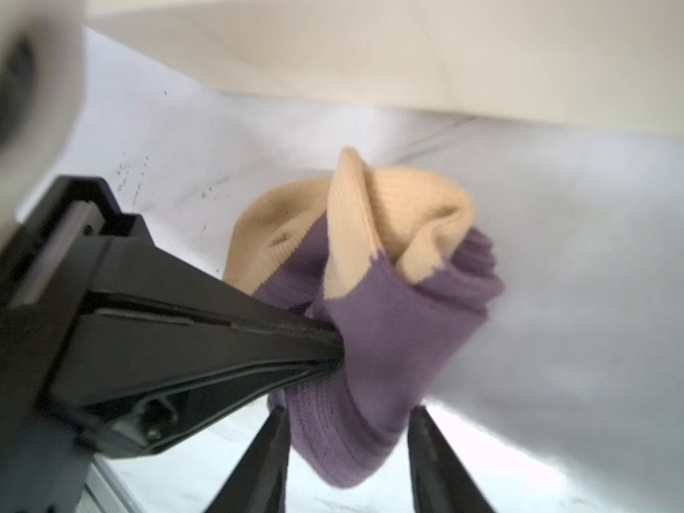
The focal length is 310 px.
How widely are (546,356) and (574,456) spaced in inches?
1.24

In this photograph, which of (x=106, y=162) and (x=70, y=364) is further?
(x=106, y=162)

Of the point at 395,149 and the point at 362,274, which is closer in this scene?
the point at 362,274

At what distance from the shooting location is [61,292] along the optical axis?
0.083 meters

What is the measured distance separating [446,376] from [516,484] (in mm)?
40

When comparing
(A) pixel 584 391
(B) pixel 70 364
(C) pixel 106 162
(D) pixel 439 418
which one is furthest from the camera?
(C) pixel 106 162

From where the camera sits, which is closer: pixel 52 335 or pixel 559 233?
pixel 52 335

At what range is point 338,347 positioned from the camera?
4.36 inches

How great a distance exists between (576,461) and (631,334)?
4.4 cm

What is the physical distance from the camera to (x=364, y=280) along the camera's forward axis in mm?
86

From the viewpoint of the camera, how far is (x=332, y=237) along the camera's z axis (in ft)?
0.306

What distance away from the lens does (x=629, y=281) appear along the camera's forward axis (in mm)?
94

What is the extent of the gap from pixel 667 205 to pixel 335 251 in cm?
9.8

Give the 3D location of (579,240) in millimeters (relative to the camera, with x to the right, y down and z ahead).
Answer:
(77, -5, 99)

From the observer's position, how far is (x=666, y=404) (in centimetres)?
9.2

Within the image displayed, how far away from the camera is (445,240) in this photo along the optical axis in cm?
7.4

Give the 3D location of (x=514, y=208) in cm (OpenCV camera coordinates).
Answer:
(6.1, -1.6, 10.8)

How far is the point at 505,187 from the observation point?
0.356 ft

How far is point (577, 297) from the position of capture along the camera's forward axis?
0.331 feet

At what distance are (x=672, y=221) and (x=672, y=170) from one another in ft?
0.045

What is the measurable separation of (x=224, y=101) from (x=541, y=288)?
175 millimetres

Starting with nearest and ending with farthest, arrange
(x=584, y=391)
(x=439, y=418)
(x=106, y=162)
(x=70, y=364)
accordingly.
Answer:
(x=70, y=364), (x=584, y=391), (x=439, y=418), (x=106, y=162)

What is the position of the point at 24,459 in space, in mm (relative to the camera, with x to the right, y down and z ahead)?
(-67, 40, 68)
